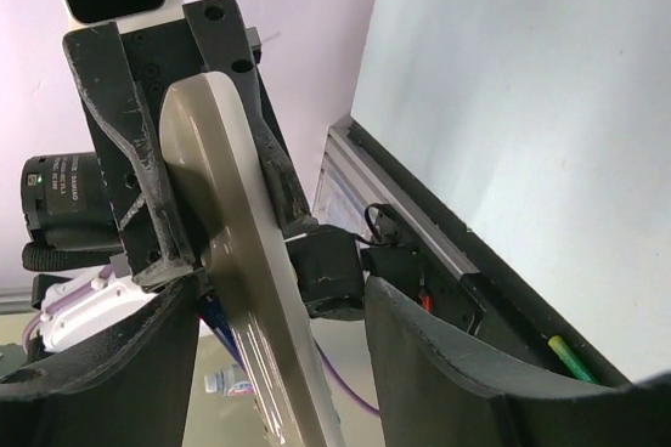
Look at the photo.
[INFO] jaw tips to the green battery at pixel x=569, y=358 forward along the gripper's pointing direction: 6.5 cm.
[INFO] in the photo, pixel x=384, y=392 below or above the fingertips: Below.
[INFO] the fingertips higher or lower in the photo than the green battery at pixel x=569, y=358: Higher.
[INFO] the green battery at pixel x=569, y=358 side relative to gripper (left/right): Right.
